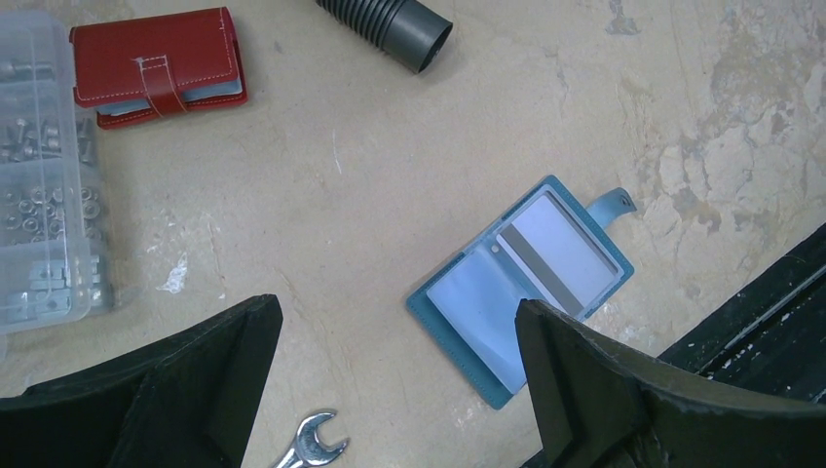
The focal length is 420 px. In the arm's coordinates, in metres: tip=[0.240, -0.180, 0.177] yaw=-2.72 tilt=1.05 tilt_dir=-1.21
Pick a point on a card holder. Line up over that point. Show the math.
Card holder: at (159, 68)
Spot straight below the gripper: (384, 315)
Offset right in the image: about -0.156 m
Offset up in the image: about 0.162 m
Image right, in the arm's axes = (cos(yaw), sin(yaw)) = (cos(-2.72), sin(-2.72)) = (-0.912, -0.409)
Image up, in the arm's axes = (-sin(yaw), cos(yaw)) = (0.409, -0.912)
Move = offset right * image right + offset up * image up = -0.156 * (-0.912, -0.409) + 0.162 * (0.409, -0.912) = (0.209, -0.084) m
Target = tip + move = (0.240, -0.180) + (0.209, -0.084) = (0.449, -0.264) m
Distance to move = sqrt(0.209^2 + (-0.084)^2) = 0.225 m
Lined up before moving (within 0.02 m)? 0.225 >= 0.02, so no
